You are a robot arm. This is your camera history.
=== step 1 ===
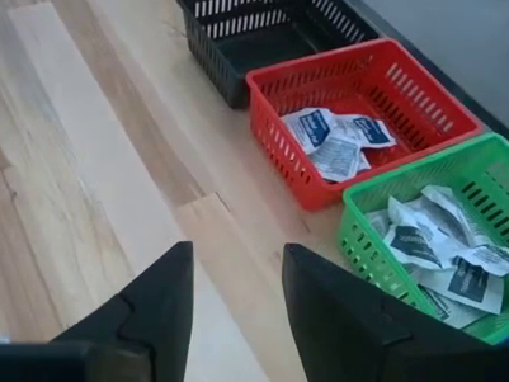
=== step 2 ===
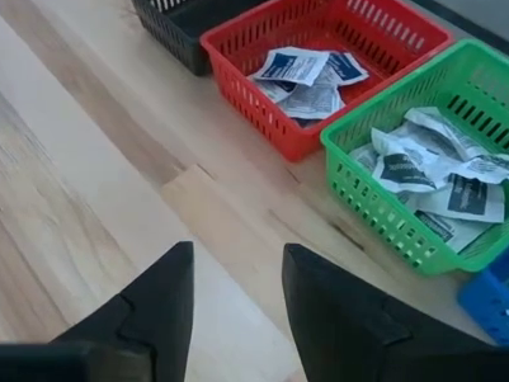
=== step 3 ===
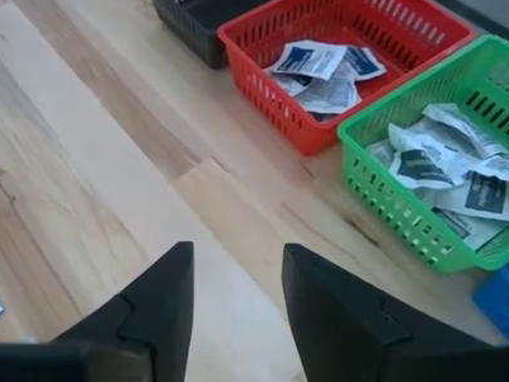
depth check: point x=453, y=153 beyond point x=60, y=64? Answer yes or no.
No
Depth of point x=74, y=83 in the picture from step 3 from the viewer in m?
Approximately 0.333 metres.
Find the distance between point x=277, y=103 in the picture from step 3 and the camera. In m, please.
I'd estimate 0.291 metres.
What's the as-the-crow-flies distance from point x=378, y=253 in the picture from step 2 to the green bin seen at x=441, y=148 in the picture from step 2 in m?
Somewhere around 0.089 metres.
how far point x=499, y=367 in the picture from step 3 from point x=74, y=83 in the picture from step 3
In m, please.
They're about 0.357 metres apart.
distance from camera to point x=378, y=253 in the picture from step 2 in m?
Roughly 0.289 metres from the viewpoint.
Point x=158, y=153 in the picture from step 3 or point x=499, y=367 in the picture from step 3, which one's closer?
Point x=499, y=367 in the picture from step 3 is closer to the camera.
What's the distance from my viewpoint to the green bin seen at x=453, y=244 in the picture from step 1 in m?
Its depth is about 0.309 metres.
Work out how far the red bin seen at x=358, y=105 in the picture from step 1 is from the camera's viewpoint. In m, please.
Estimated at 0.403 metres.
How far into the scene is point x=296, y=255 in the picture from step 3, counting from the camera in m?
Roughly 0.098 metres.
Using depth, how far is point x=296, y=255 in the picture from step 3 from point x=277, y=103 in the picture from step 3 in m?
Looks like 0.208 metres.
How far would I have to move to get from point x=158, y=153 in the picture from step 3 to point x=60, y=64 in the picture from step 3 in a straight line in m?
Somewhere around 0.133 metres.
